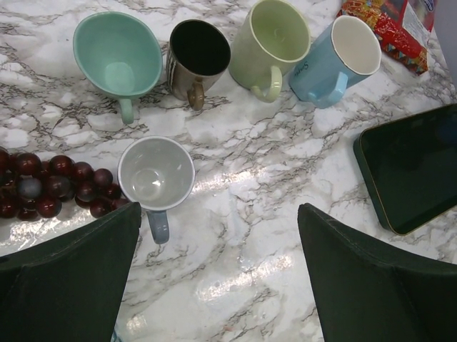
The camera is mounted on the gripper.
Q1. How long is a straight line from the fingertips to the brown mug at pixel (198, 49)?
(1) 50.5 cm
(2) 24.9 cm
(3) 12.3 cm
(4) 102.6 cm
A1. 2

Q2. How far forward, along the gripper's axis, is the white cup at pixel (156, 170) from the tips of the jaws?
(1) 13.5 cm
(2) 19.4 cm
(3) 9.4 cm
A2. 1

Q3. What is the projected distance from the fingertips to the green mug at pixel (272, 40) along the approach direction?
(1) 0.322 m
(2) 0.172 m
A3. 1

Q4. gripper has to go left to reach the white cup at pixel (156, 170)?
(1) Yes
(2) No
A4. 1

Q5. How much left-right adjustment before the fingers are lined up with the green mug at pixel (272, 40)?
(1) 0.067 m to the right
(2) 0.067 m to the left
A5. 1

